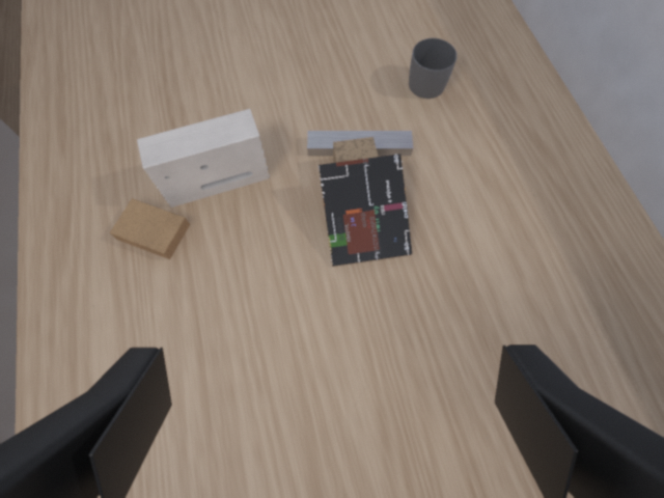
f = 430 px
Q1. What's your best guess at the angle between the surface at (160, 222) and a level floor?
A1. 0°

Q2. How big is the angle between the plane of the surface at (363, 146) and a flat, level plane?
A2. 0°

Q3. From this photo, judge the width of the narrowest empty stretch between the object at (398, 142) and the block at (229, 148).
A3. 5 cm

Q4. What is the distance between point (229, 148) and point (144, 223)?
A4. 11 cm

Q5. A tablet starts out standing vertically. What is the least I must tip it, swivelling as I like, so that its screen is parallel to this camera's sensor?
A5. 67°

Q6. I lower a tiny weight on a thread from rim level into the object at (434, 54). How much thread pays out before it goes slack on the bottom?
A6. 4 cm

